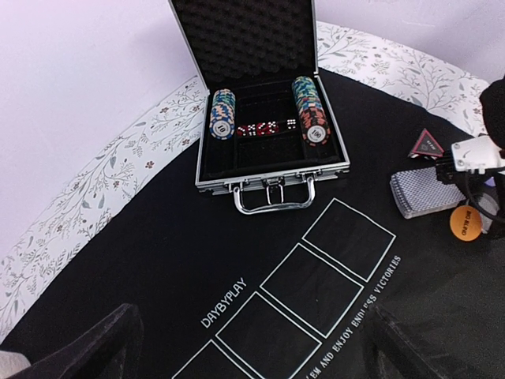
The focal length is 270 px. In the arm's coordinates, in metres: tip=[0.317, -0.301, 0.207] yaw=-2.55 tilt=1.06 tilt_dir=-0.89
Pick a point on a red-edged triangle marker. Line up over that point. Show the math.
Red-edged triangle marker: pixel (427, 146)
Spot straight below the gripper: (284, 340)
Error right in the image ≈ 0.236 m
Error up in the image ≈ 0.233 m
Image right, in the arm's axes = (cos(yaw), sin(yaw)) = (cos(-2.55), sin(-2.55)) = (-0.830, -0.558)
Image up, in the arm's axes = (-sin(yaw), cos(yaw)) = (0.558, -0.830)
Move = error right × image right + error up × image up = 0.236 × (-0.830, -0.558) + 0.233 × (0.558, -0.830) = (-0.066, -0.325) m
Goal = tip + move = (0.317, -0.301) + (-0.066, -0.325) = (0.251, -0.626) m
Distance to move = √((-0.066)² + (-0.325)²) = 0.332 m
Already lined up (within 0.02 m)? 0.332 ≥ 0.02, so no
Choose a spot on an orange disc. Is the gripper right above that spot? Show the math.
Orange disc: pixel (465, 217)
Spot straight below the gripper: (284, 340)
Error right in the image ≈ 0.249 m
Error up in the image ≈ 0.109 m
Image right, in the arm's axes = (cos(yaw), sin(yaw)) = (cos(-2.55), sin(-2.55)) = (-0.830, -0.558)
Image up, in the arm's axes = (-sin(yaw), cos(yaw)) = (0.558, -0.830)
Move = error right × image right + error up × image up = 0.249 × (-0.830, -0.558) + 0.109 × (0.558, -0.830) = (-0.146, -0.229) m
Goal = tip + move = (0.317, -0.301) + (-0.146, -0.229) = (0.171, -0.530) m
Distance to move = √((-0.146)² + (-0.229)²) = 0.272 m
Lined up (within 0.02 m)? 0.272 ≥ 0.02, so no
